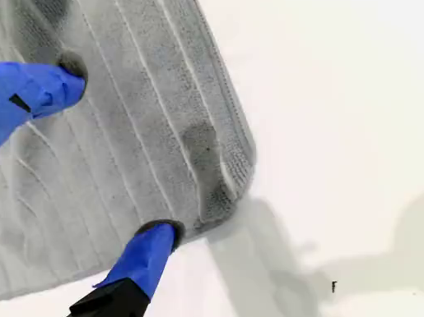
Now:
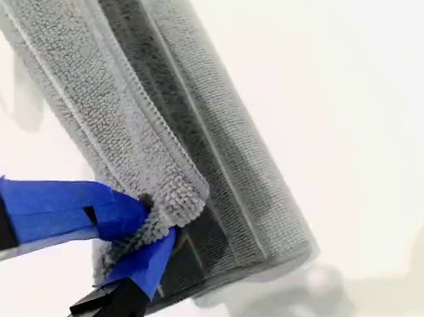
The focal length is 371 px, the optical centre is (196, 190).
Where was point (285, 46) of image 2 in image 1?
out of view
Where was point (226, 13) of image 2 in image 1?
out of view
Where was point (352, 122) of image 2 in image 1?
out of view
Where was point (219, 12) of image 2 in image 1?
out of view
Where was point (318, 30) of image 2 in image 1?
out of view
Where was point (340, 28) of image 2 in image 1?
out of view
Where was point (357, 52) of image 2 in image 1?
out of view
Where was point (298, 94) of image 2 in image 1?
out of view
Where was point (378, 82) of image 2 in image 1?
out of view
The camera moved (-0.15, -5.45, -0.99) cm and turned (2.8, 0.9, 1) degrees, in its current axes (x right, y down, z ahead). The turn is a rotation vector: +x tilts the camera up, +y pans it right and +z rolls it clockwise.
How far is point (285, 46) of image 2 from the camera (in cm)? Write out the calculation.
Match in image 1: out of view, so can't triangulate
Estimated depth ~ 17.0 cm
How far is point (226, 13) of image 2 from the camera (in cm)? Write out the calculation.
Match in image 1: out of view, so can't triangulate
Estimated depth ~ 18.0 cm
